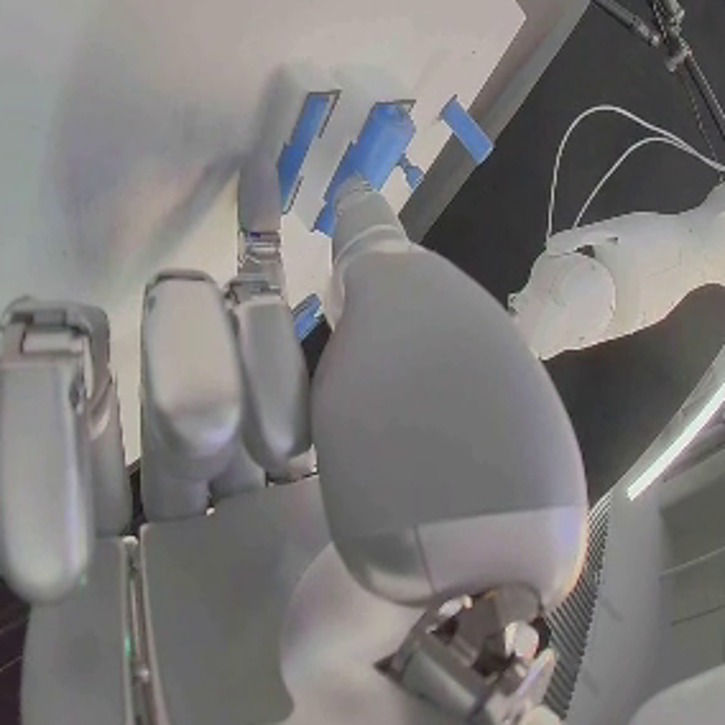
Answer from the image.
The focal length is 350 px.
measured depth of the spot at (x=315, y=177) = 14.0 cm
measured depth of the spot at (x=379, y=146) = 13.0 cm
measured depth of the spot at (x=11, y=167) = 4.5 cm
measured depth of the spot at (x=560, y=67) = 52.4 cm
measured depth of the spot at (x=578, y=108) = 54.2 cm
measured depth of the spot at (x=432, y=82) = 18.6 cm
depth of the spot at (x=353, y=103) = 12.8 cm
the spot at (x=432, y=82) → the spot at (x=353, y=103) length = 9.3 cm
